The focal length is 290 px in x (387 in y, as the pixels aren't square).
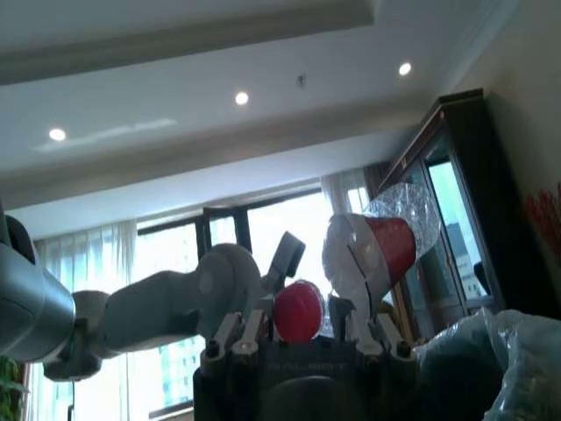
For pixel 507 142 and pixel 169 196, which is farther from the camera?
pixel 169 196

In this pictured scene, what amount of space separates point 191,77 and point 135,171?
3.410ft

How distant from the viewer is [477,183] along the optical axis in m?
2.26

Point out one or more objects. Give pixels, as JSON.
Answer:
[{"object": "bottle", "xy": [379, 248]}]

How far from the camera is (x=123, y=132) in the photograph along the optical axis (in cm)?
246.3

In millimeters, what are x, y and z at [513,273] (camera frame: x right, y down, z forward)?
(1716, 326, 2103)

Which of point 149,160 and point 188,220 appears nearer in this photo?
point 149,160

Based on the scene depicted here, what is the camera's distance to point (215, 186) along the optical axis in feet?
10.68

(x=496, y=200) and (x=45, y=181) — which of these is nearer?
(x=496, y=200)

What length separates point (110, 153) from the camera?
265.4cm

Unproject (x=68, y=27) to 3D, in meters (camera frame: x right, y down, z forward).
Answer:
(-1.327, -0.869, 1.749)

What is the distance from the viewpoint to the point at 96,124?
232.0 cm

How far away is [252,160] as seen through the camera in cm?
298.8

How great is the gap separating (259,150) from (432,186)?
1695mm

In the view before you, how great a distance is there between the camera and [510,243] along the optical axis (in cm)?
215.6

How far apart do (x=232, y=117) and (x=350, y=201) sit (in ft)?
6.68

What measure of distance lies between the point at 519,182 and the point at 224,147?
102.15 inches

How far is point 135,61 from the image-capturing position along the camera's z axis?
6.372ft
